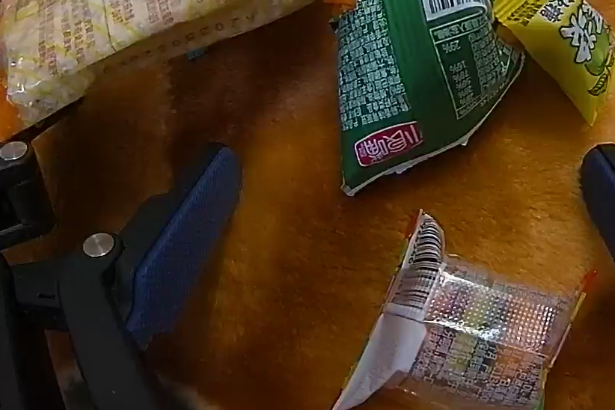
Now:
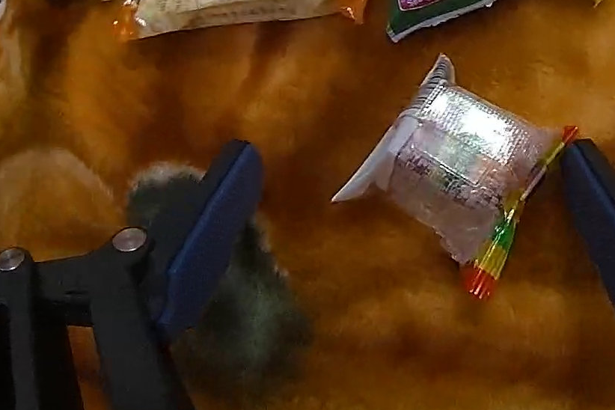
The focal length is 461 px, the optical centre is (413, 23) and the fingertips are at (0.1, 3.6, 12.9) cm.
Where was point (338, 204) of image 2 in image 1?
out of view
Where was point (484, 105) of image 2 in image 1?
[486, 278]
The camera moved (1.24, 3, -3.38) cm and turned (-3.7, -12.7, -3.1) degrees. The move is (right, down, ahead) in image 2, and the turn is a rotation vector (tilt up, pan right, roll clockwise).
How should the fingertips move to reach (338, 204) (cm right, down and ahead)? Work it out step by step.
Match in image 1: out of view, so can't triangulate
Depth ~ 11.9 cm
Right of the camera ~ -2.1 cm
Down from the camera ~ 5.0 cm
From the fingertips = (right, down, depth) - fingertips = (-2.1, 5.0, 11.9) - (0.1, 3.6, 12.9) = (-2.2, 1.4, -1.0) cm
Is that point where the fingertips would close? maybe
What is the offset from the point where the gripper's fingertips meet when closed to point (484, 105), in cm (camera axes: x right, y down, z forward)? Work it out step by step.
Match in image 1: (486, 278)
Lens distortion: too large to triangulate
Depth ~ 11.3 cm
Right of the camera = (x - centre x) * depth / focal length = (484 - 413) * 11.3 / 461 = 1.7 cm
Down from the camera = (y - centre y) * depth / focal length = (105 - 23) * 11.3 / 461 = 2.0 cm
From the fingertips = (right, down, depth) - fingertips = (1.7, 2.0, 11.3) - (0.1, 3.6, 12.9) = (1.6, -1.6, -1.6) cm
Is that point where the fingertips would close? no
